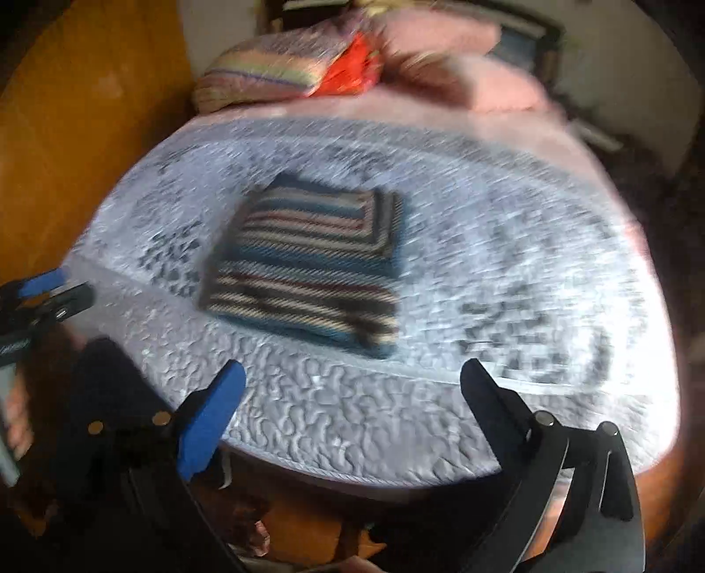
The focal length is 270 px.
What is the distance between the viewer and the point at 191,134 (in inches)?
29.63

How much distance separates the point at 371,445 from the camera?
0.286m

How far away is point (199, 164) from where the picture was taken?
62.0 cm

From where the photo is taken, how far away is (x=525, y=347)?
33.6cm

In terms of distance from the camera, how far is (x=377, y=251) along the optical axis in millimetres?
354

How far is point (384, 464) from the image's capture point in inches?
10.74

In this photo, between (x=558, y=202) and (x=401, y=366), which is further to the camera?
(x=558, y=202)

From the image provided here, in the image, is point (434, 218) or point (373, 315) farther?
point (434, 218)

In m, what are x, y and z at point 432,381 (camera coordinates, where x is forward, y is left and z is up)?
(0.327, -0.102, -0.117)

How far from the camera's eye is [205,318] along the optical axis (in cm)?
38.4

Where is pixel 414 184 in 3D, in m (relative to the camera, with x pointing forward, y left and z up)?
(0.517, -0.126, 0.215)

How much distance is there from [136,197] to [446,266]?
85.2cm

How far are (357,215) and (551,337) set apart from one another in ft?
1.180

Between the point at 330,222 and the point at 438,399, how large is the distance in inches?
11.15

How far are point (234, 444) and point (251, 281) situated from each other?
0.223 meters

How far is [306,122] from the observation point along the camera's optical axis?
0.694 m

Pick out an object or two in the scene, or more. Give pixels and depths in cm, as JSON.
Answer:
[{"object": "cover", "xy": [507, 247], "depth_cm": 42.9}]
